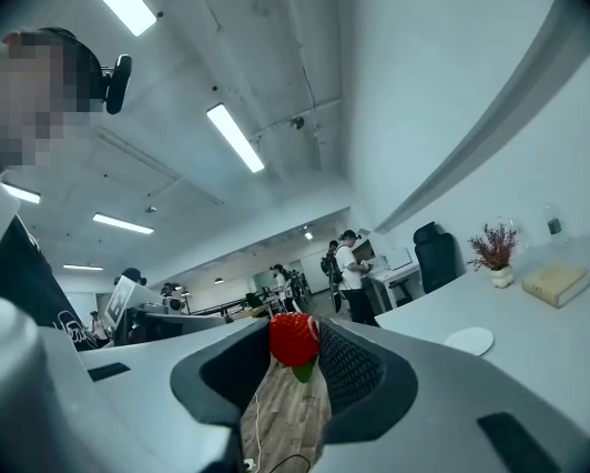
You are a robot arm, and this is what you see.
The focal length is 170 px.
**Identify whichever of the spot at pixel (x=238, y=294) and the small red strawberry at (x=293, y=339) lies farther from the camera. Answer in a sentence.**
The spot at pixel (x=238, y=294) is further.

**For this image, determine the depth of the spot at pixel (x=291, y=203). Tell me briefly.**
About 3.40 m.

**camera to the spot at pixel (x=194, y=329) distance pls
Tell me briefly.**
Roughly 0.15 m.

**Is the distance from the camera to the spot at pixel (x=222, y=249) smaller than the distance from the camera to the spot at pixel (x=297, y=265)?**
yes

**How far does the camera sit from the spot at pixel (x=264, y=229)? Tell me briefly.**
3.43 m or so.

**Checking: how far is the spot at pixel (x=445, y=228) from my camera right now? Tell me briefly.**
About 1.21 m from the camera.

